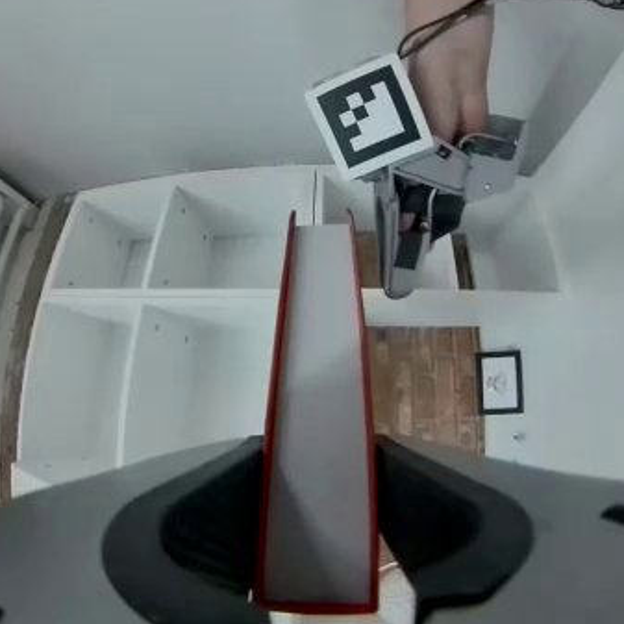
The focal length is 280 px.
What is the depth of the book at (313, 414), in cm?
10.0
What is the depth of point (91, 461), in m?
0.56
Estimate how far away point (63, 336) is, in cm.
56.9
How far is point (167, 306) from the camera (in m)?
0.51
